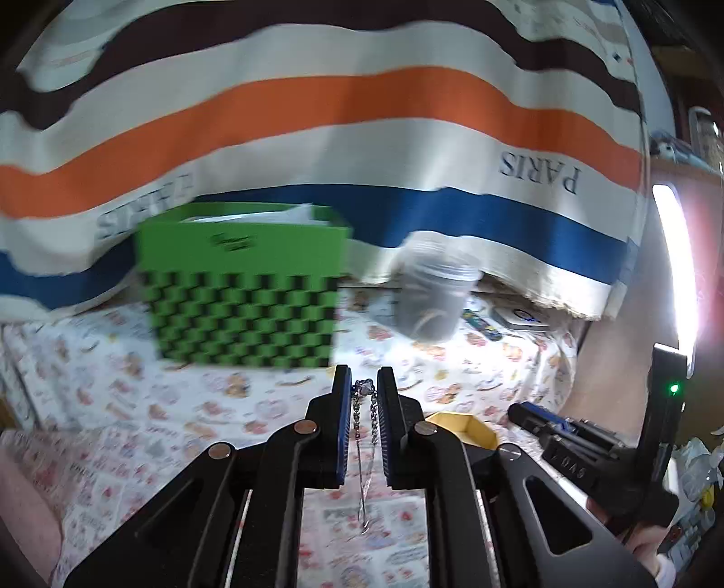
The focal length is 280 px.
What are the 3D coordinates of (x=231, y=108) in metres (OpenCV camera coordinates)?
(-0.121, -0.183, 0.196)

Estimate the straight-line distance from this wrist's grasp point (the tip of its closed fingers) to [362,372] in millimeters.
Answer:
169

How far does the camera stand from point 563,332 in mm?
372

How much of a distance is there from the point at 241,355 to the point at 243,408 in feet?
0.304

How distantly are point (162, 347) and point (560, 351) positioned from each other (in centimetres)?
53.2

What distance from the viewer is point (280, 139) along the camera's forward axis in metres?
0.251

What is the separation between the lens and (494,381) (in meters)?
0.343

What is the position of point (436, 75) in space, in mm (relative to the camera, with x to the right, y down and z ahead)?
(78, -231, 206)

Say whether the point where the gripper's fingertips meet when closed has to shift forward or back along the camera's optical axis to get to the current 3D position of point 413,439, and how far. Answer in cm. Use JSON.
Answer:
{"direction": "back", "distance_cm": 5.9}

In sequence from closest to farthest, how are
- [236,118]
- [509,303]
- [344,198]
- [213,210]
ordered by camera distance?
[236,118] → [213,210] → [344,198] → [509,303]

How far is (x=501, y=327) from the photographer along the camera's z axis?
37.1 cm

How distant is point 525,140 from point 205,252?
1.300ft

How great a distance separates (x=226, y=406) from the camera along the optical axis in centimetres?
27.5

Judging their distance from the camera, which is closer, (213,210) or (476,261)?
(213,210)

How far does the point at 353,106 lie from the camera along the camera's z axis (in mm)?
264

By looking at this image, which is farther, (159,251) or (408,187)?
(408,187)

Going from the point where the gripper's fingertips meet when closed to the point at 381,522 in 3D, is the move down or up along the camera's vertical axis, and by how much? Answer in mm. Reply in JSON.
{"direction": "down", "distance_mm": 199}

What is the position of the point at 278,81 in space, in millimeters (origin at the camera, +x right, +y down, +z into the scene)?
(-81, -220, 205)

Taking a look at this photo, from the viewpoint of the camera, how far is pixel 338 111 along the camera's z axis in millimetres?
270

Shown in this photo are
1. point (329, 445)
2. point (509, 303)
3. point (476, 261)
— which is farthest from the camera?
point (509, 303)

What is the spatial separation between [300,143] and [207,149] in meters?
0.108

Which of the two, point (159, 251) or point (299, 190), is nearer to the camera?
point (159, 251)

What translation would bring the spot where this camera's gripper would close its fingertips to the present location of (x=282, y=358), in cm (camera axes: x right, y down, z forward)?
(-7.0, 1.6, 11.1)

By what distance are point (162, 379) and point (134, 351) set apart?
4.6 cm

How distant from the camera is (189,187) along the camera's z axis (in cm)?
22.6

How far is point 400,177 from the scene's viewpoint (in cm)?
25.9

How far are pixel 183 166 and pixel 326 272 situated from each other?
178 millimetres
